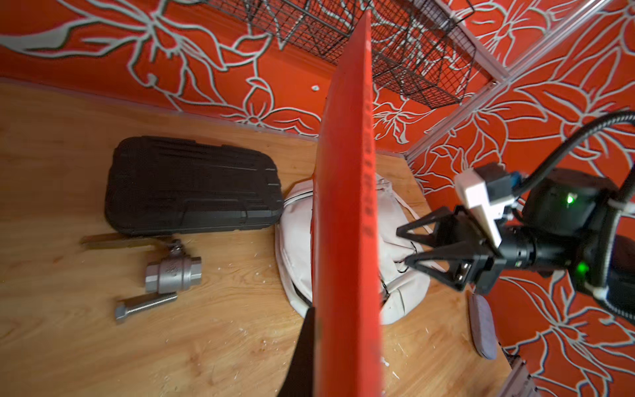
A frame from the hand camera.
1. How distant is the spot at (x=142, y=276) from the spot at (x=107, y=276)? (Unit: cm)
About 3.6 cm, straight-line.
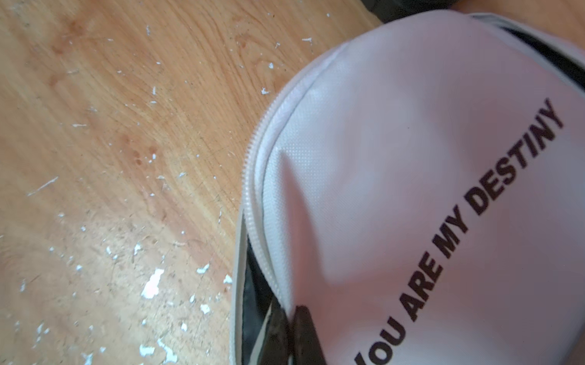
2. How distant is the spot at (x=271, y=22) from the spot at (x=294, y=36)? (Unit: cm)
About 1.9 cm, straight-line.
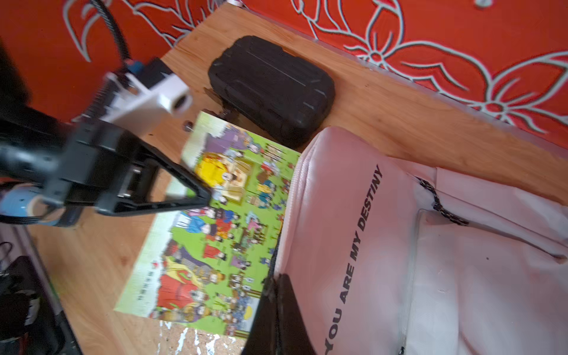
3. How distant is the spot at (x=130, y=306) from the spot at (x=508, y=227)? (Unit: cm)
About 44.1 cm, straight-line.
